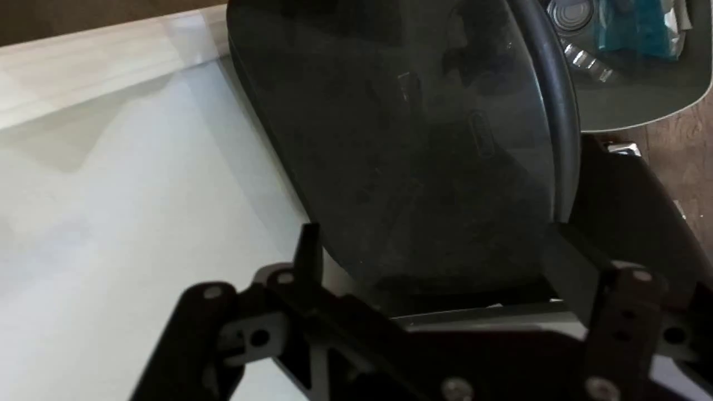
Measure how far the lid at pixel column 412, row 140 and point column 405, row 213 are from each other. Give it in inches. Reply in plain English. The direct distance between the lid at pixel column 412, row 140 and point column 405, row 213 works out to 3.4 in.
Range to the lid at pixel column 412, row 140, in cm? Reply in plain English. The lid at pixel column 412, row 140 has a depth from the camera of 37.4 cm.
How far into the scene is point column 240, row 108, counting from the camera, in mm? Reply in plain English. Looking through the camera, point column 240, row 108 is about 567 mm away.
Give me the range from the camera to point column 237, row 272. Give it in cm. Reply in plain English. Point column 237, row 272 appears at a camera distance of 53.3 cm.
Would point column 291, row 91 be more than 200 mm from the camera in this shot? yes
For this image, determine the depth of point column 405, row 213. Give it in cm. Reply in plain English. The depth of point column 405, row 213 is 42.6 cm.
